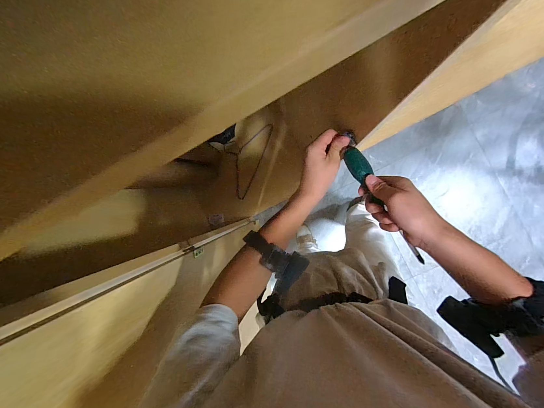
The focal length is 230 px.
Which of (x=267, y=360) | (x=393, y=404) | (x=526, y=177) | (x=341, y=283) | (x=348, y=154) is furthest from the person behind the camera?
(x=526, y=177)

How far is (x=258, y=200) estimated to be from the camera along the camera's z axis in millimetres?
1253

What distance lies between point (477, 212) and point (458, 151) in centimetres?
31.3

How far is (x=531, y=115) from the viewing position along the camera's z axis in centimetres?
111.5

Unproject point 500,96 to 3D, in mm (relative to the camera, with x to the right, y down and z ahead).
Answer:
(1122, -529, 1145)

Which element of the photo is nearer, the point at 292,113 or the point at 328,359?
the point at 328,359

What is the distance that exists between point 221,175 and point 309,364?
3.591ft

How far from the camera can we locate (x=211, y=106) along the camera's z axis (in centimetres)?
109.1

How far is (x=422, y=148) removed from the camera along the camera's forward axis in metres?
1.176

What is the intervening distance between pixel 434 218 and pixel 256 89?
1043 mm

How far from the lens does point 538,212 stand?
3.610ft

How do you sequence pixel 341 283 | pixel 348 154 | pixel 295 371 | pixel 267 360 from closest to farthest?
pixel 295 371, pixel 267 360, pixel 348 154, pixel 341 283

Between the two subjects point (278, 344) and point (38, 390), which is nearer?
point (38, 390)

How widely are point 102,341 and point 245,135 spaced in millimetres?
1062

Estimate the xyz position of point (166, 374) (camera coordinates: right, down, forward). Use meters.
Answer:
(-0.108, 0.176, 0.240)

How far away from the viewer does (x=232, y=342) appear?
0.924ft

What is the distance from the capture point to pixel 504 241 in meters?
1.103

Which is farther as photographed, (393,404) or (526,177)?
(526,177)

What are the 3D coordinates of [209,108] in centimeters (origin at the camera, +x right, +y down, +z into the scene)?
(-29.3, -44.5, 108.6)

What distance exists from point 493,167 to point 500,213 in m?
0.224

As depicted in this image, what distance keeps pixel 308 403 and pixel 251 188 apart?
1.099m

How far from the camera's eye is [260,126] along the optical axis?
1.189 m

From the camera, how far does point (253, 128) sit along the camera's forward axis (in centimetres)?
118.6
